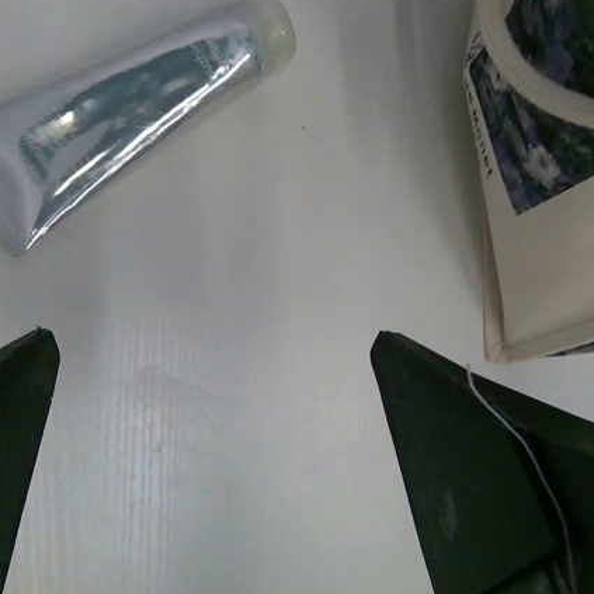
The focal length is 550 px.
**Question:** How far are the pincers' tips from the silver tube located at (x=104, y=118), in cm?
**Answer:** approximately 18.4cm

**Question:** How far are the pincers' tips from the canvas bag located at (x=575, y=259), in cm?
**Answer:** approximately 26.9cm

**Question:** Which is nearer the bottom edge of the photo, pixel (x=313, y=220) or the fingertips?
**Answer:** the fingertips

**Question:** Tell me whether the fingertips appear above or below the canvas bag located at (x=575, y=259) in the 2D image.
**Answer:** below

